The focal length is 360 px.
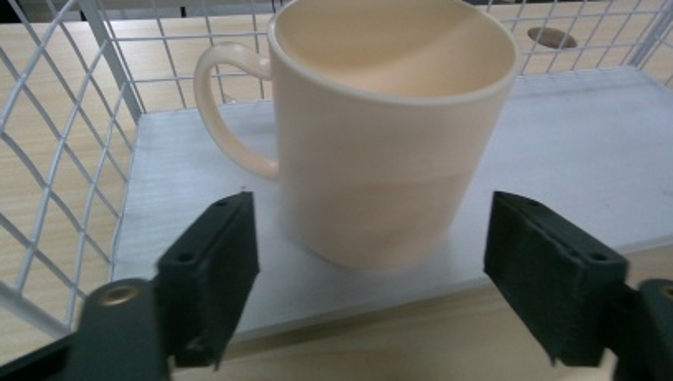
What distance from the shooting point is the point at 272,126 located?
227 mm

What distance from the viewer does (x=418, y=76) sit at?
15.6cm

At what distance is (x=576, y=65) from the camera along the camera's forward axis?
312mm

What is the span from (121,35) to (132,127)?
0.127 metres

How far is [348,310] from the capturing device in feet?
0.499

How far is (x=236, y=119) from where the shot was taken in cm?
22.9

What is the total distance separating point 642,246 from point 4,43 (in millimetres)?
480

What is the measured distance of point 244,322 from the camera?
0.144 metres

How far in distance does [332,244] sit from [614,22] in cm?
43.5

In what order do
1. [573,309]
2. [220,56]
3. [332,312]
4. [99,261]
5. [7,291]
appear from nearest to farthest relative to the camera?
[573,309], [7,291], [220,56], [332,312], [99,261]

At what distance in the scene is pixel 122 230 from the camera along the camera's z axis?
16.9 centimetres

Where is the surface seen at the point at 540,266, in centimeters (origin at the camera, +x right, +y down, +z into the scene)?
(4.6, 1.7, 7.9)

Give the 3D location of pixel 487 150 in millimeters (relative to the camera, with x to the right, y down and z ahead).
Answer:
(93, -24, 219)

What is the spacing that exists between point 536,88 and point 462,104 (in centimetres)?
21.8

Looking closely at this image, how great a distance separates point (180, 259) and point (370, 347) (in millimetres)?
110

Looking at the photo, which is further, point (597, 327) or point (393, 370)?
point (393, 370)

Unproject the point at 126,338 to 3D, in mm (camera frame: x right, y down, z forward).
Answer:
(-31, 22, 53)

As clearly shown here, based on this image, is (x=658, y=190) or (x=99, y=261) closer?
(x=99, y=261)

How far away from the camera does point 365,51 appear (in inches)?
6.05

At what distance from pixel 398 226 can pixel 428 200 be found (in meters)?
0.017

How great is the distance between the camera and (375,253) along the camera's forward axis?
0.150m

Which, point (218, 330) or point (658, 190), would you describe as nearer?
point (218, 330)

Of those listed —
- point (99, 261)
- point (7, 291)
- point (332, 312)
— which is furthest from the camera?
point (99, 261)
